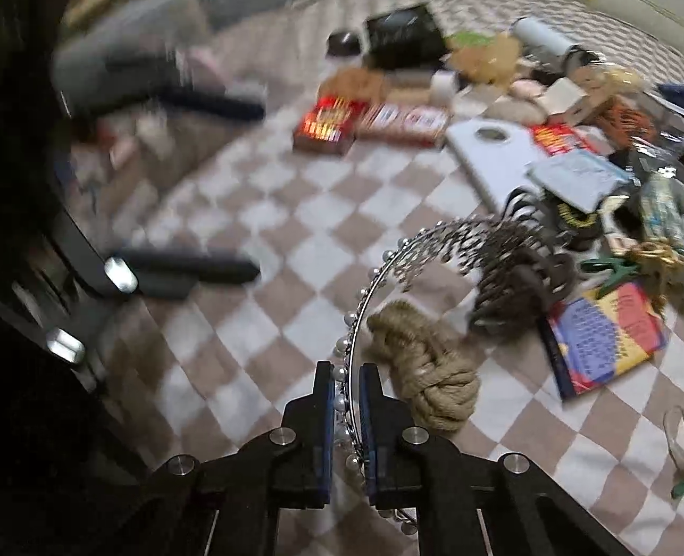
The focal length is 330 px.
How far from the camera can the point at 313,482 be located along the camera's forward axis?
0.07 meters

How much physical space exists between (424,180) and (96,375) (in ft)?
1.13

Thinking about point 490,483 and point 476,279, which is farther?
point 476,279

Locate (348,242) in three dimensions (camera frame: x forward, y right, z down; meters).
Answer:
(0.250, 0.005, -0.027)

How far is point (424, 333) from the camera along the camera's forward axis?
167 millimetres

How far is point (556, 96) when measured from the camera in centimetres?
27.9

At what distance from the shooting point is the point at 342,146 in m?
0.30

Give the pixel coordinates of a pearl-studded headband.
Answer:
(362, 296)

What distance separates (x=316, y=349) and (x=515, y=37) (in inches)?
21.26

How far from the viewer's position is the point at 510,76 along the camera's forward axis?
0.32 metres

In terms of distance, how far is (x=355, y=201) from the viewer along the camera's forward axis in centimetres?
27.3

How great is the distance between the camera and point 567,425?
14.7 centimetres

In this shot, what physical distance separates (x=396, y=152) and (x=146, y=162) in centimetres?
26.9

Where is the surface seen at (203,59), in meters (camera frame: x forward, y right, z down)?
(0.344, -0.187, -0.297)

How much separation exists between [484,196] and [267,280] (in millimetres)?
184

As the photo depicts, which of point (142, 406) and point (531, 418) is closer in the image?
point (531, 418)

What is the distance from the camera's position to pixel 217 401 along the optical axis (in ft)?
0.66

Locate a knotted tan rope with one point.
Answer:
[428, 375]

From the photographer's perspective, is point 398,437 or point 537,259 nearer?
point 398,437
